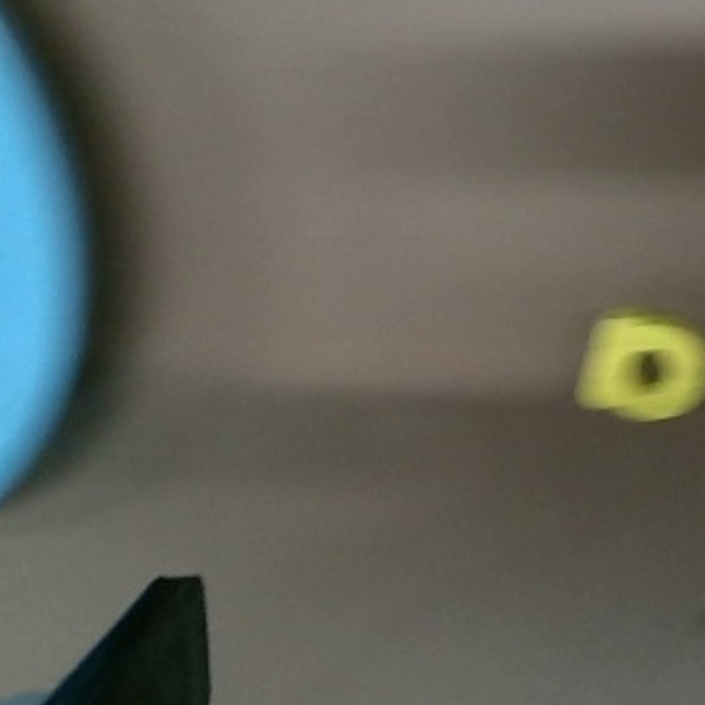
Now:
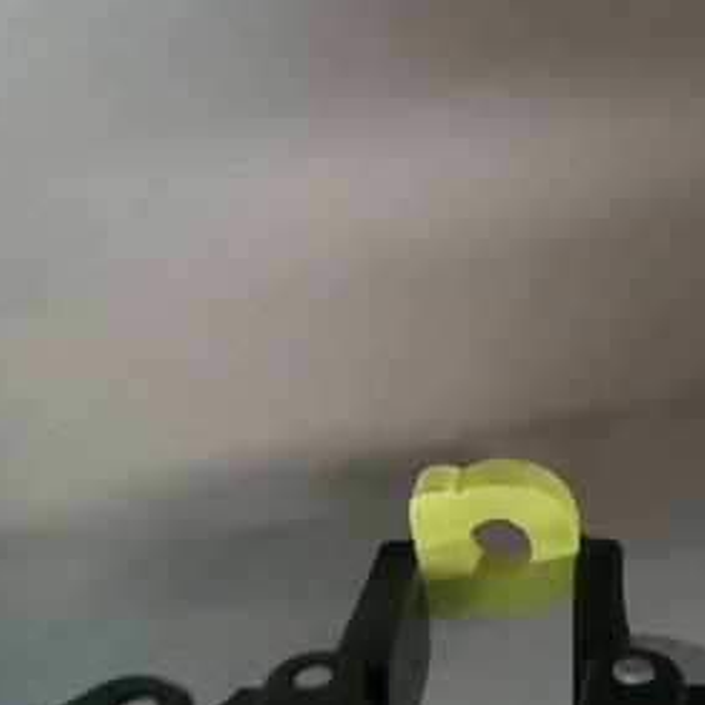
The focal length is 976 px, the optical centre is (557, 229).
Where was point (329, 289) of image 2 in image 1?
[538, 184]
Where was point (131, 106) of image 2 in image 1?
[446, 30]
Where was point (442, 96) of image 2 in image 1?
[651, 70]
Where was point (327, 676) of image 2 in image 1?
on the gripper
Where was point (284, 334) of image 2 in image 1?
[499, 208]
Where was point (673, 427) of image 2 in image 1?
out of view
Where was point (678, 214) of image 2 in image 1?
out of view
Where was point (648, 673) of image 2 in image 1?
on the gripper
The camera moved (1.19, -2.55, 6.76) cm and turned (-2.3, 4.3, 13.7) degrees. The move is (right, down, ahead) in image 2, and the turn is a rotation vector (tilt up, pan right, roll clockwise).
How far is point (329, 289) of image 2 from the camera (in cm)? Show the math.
Match in image 1: (538, 184)
Lens distortion: small
With the camera's turn undone = (538, 184) rotated by (2.3, -4.3, -13.7) degrees = (450, 159)
Disparity in y = 159 - 289 = -130 px
Pixels from centre = 159 - 229 = -70 px
Depth = (focal length * move down - pixels from centre * move ahead) / disparity = (976 * (-2.55) - (-70) * 6.76) / (-130) = (-2488.8 - (-473.2)) / (-130) = -2015.6 / (-130) = 15.5 cm
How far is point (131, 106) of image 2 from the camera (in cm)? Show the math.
Match in image 1: (446, 30)
Lens distortion: small
With the camera's turn undone = (446, 30) rotated by (2.3, -4.3, -13.7) degrees = (321, 28)
Disparity in x = 321 - 131 = 190 px
Pixels from centre = 321 - 557 = -236 px
Depth = (focal length * move right - pixels from centre * move ahead) / disparity = (976 * 1.19 - (-236) * 6.76) / 190 = (1161.44 - (-1595.36)) / 190 = 2756.8 / 190 = 14.5 cm
